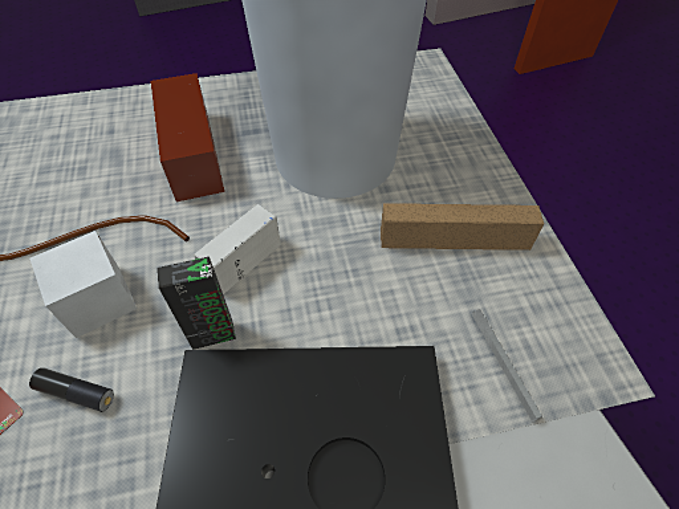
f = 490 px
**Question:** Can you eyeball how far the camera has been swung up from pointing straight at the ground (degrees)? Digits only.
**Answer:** 36

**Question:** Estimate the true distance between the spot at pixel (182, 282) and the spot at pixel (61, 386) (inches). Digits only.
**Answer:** 4.4

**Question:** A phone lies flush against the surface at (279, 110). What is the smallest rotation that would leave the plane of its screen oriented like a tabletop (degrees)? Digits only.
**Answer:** 87

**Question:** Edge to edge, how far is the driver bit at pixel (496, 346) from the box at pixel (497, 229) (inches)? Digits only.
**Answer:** 2.2

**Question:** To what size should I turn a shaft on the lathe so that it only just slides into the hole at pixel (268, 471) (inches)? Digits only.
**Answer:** 0.3

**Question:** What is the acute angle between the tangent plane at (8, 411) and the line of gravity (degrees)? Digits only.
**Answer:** 90

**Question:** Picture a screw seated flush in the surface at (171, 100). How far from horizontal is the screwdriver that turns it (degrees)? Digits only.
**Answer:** 90

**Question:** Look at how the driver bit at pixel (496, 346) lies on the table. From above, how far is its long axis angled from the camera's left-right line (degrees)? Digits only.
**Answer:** 72

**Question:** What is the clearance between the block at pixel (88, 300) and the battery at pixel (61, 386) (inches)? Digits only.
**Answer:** 1.0

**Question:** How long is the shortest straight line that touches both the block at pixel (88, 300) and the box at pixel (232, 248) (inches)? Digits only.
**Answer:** 2.0

